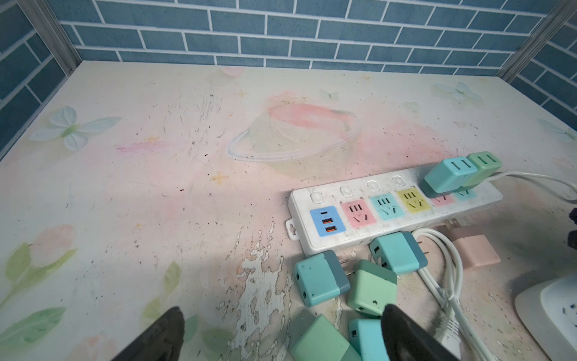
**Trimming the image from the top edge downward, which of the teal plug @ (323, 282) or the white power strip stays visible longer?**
the teal plug

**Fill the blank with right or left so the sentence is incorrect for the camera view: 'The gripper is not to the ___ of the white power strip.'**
left

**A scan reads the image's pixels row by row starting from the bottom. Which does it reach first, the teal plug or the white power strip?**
the teal plug

